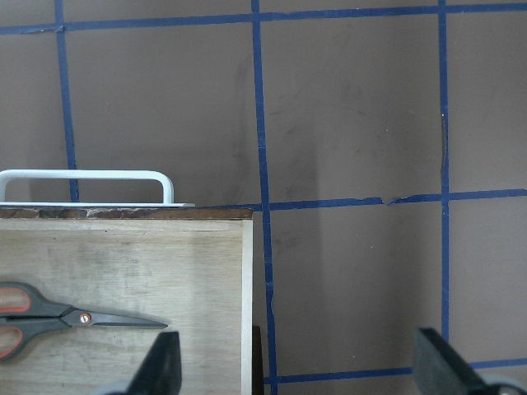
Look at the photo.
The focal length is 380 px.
What is the separation between the fingertips and the scissors, in cm? A rough figure will do. Don't use digits.
thirty-two centimetres
